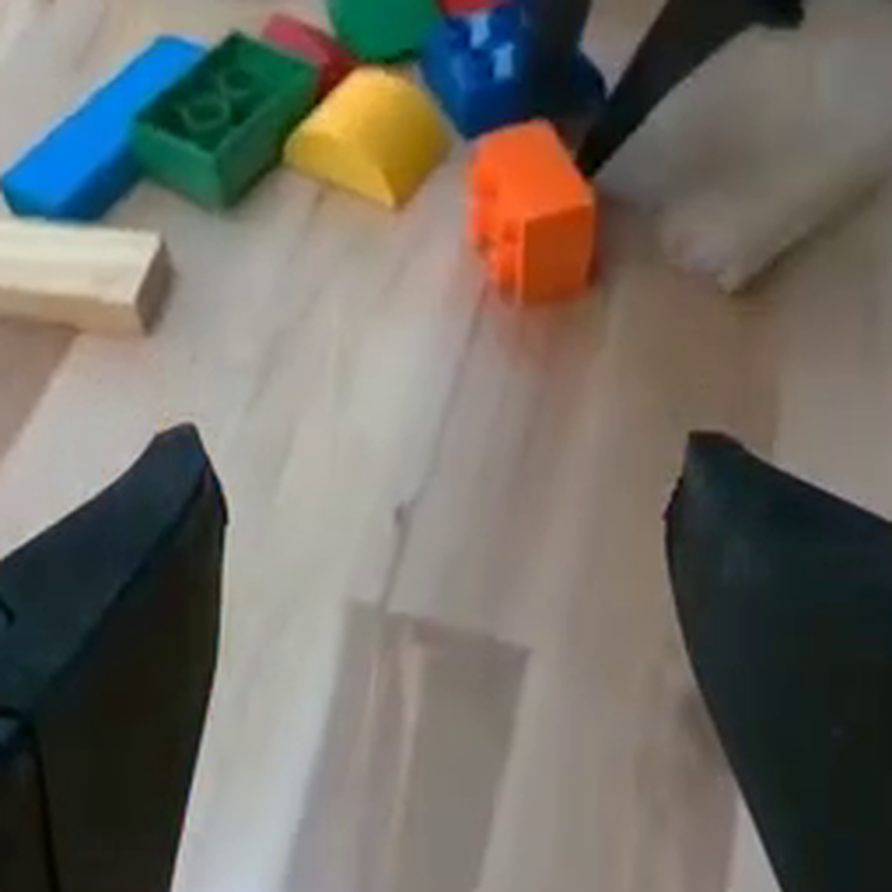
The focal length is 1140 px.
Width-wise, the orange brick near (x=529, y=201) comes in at 3.4 cm.
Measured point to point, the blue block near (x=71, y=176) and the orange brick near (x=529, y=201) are 12.8 cm apart.
